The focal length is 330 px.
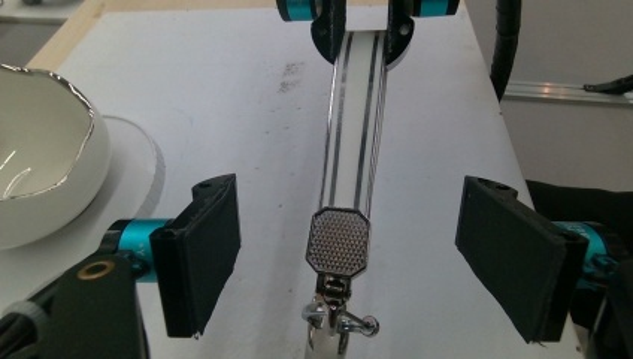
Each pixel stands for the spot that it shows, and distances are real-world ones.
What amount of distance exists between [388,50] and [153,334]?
0.228 m

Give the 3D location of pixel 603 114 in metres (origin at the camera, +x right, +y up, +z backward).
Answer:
(0.946, 0.214, -1.058)

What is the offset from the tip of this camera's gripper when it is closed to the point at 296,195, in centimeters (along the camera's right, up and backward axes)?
(-2.7, -0.6, -15.8)

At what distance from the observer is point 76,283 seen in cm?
5.9

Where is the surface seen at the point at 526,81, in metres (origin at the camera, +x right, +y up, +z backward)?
(0.749, 0.350, -1.149)

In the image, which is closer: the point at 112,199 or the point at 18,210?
the point at 18,210

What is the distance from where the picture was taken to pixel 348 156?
105 millimetres

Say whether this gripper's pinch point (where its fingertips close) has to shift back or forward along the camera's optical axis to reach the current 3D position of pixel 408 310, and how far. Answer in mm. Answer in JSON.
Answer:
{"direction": "forward", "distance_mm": 103}

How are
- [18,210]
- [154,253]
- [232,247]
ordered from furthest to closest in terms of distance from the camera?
[18,210], [232,247], [154,253]

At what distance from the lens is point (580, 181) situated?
3.082ft

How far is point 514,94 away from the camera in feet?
3.694

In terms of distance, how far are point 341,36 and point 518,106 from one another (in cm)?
121.6

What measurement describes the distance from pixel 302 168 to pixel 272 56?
0.167 metres

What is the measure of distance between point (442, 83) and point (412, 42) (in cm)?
7.4

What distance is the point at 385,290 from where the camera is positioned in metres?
0.224

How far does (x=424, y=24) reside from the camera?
1.296 ft

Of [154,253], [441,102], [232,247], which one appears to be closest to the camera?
[154,253]

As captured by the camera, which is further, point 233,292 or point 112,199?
point 112,199

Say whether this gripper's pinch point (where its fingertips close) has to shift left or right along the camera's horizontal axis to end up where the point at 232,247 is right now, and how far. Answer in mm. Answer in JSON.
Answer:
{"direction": "left", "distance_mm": 34}

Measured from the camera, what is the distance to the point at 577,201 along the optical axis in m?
0.355

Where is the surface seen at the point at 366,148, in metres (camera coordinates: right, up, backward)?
(0.016, 0.010, -0.105)

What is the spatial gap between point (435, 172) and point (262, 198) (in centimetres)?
14.8

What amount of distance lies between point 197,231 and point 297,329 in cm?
16.6

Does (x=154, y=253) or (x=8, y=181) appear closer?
(x=154, y=253)

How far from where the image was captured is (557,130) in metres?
1.041

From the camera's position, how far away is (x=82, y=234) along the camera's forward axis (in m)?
0.249

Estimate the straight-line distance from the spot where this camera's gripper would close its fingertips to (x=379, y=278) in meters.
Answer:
0.136
